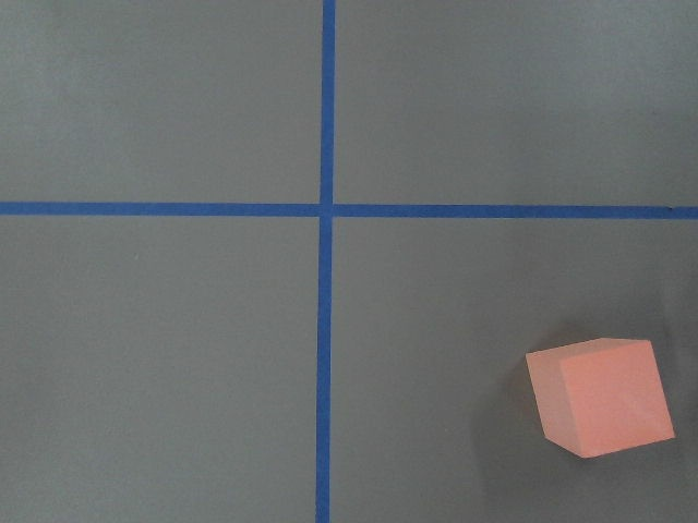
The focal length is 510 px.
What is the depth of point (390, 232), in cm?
38.2
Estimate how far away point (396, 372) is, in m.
0.37
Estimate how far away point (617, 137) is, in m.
0.39
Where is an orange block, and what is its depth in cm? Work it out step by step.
Position in the image: (597, 387)
Opposite edges: (539, 410), (660, 381)
Size in the image = √((660 − 539)² + (410 − 381)²) = 124 px
Physical size ≈ 8.1 cm
Depth = focal length × physical size ÷ size in the image = 510 × 8.1 ÷ 124 = 33.3 cm
